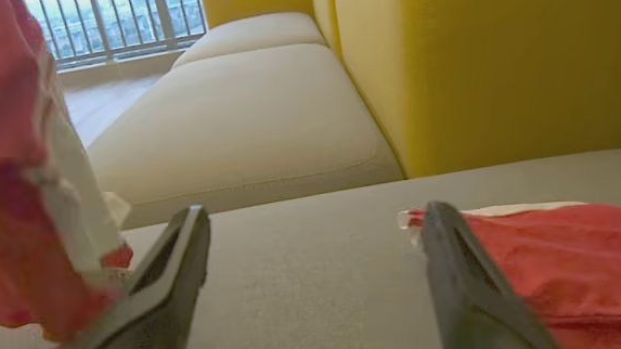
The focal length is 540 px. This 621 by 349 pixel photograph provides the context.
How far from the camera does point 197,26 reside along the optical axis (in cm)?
403.5

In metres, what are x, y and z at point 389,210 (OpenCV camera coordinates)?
(0.073, 0.034, 0.498)

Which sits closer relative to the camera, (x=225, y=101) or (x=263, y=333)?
(x=263, y=333)

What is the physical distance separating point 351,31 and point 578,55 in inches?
26.62

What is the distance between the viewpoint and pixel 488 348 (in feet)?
0.26

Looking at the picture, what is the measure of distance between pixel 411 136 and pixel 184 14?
3630 millimetres

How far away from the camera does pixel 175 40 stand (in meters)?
4.07

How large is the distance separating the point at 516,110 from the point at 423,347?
1.466 feet

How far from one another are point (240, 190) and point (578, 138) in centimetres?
45.2

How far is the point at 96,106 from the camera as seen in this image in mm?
3195

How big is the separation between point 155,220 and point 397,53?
405 mm

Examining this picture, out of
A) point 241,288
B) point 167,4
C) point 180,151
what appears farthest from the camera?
point 167,4

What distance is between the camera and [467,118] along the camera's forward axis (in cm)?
69.0

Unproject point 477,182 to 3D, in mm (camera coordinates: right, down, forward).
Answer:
(169, 8, 544)

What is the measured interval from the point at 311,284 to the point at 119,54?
4.09 meters

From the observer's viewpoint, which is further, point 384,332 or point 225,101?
point 225,101

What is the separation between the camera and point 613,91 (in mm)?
666

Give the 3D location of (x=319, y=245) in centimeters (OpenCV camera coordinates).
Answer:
(0.7, 6.0, 45.0)

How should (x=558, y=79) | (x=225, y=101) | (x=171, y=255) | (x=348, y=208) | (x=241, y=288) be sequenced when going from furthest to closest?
(x=225, y=101) → (x=558, y=79) → (x=348, y=208) → (x=241, y=288) → (x=171, y=255)

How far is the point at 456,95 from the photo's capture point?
680 millimetres

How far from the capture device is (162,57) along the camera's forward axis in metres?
3.94

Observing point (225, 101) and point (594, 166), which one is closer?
point (594, 166)

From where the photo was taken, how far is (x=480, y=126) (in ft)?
2.27
